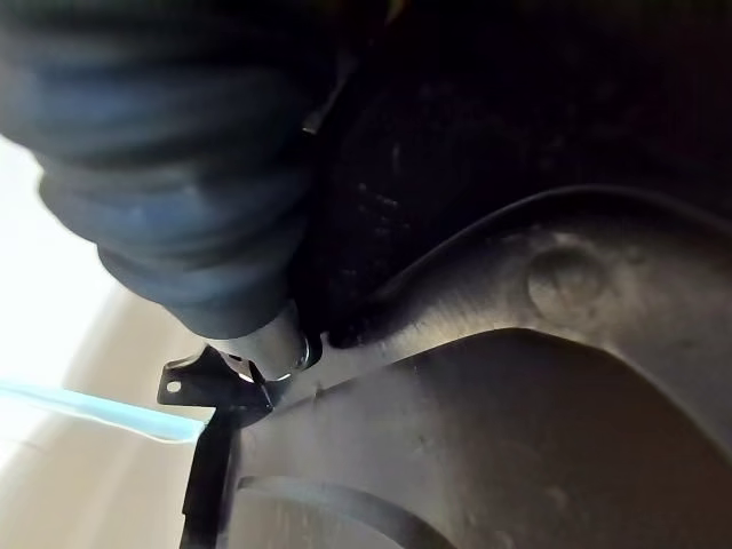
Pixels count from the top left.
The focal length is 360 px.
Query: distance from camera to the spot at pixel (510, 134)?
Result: 7.0 cm
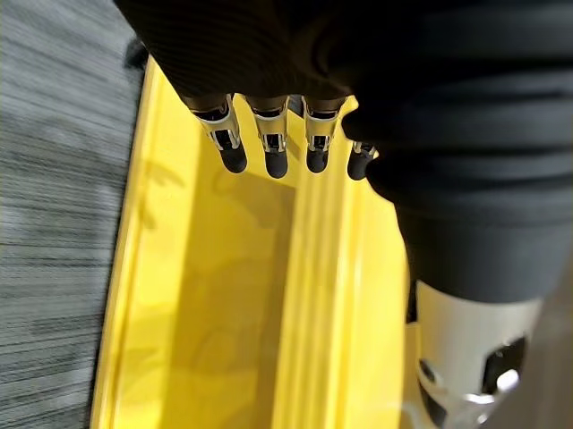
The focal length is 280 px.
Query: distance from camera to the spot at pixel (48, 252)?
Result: 59.1 cm
